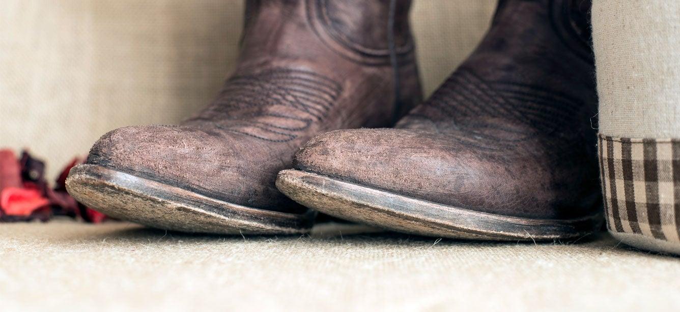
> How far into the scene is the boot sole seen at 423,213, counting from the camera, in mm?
428 millimetres
